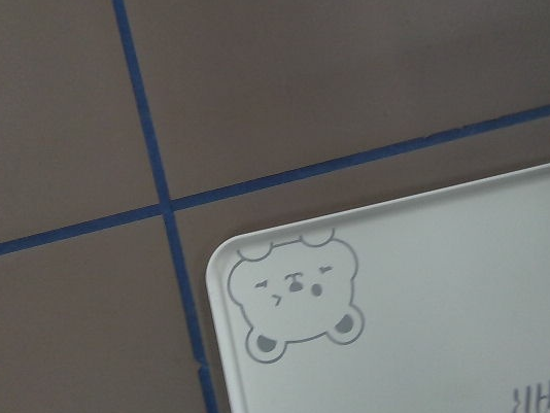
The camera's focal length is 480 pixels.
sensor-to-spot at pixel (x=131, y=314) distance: 41cm
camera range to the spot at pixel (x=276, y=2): 43cm
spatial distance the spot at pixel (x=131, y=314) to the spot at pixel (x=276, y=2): 30cm
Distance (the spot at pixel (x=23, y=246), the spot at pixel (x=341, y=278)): 27cm
